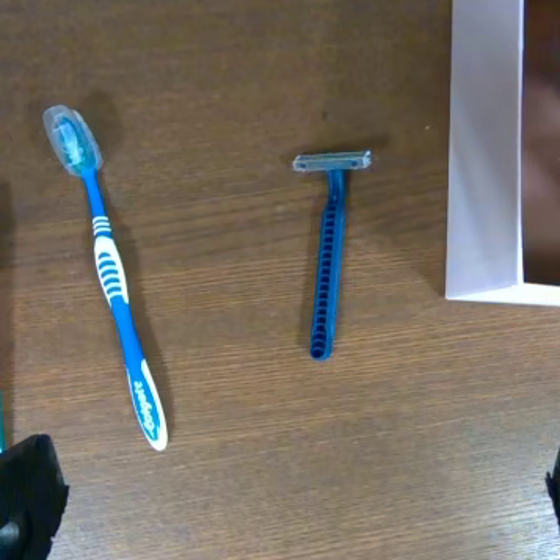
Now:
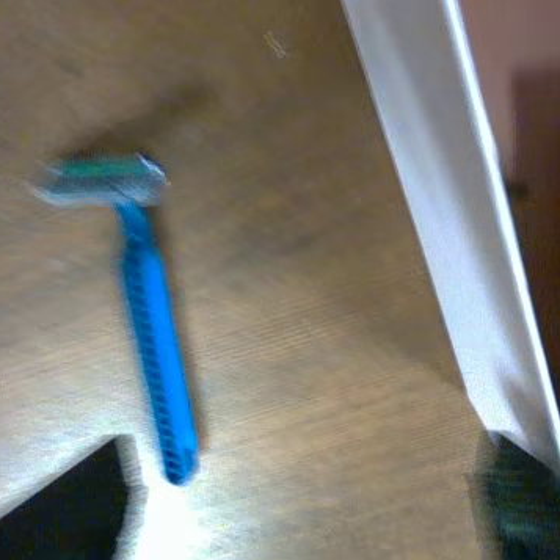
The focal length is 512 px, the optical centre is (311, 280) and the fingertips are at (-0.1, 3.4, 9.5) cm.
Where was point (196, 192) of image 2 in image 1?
[370, 186]
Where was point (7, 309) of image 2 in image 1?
[238, 227]
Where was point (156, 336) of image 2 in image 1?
[332, 253]
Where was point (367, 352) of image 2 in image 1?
[448, 300]
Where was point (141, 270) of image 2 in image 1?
[336, 213]
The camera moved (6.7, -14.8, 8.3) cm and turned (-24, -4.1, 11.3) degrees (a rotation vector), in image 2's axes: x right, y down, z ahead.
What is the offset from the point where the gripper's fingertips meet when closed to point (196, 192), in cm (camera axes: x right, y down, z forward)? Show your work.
Match in image 1: (370, 186)
Lens distortion: small
Corrected for the turn = (370, 186) rotated by (24, 4.1, -11.3) degrees = (375, -89)
Shift in y = -89 - 192 = -281 px
Pixels from centre = -89 - 280 = -369 px
Depth = (focal length * move down - pixels from centre * move ahead) / shift = (512 * (-14.8) - (-369) * 8.3) / (-281) = (-7577.6 - (-3062.7)) / (-281) = -4514.9 / (-281) = 16.1 cm
Right of the camera = (x - centre x) * depth / focal length = (196 - 311) * 16.1 / 512 = -3.6 cm
Down from the camera = (y - centre y) * depth / focal length = (192 - 280) * 16.1 / 512 = -2.8 cm
Offset = (right, down, depth) - fingertips = (-3.6, -2.8, 16.1) - (-0.1, 3.4, 9.5) = (-3.5, -6.2, 6.6) cm
Between the fingers? no
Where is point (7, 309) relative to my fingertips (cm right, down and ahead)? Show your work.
Match in image 1: (238, 227)
Lens distortion: small
Corrected for the turn = (238, 227) rotated by (24, 4.1, -11.3) degrees = (235, 4)
Shift in y = 4 - 309 = -305 px
Pixels from centre = 4 - 280 = -276 px
Depth = (focal length * move down - pixels from centre * move ahead) / shift = (512 * (-14.8) - (-276) * 8.3) / (-305) = (-7577.6 - (-2290.8)) / (-305) = -5286.8 / (-305) = 17.3 cm
Right of the camera = (x - centre x) * depth / focal length = (7 - 311) * 17.3 / 512 = -10.3 cm
Down from the camera = (y - centre y) * depth / focal length = (309 - 280) * 17.3 / 512 = 1.0 cm
Offset = (right, down, depth) - fingertips = (-10.3, 1.0, 17.3) - (-0.1, 3.4, 9.5) = (-10.2, -2.4, 7.8) cm
Between the fingers? no
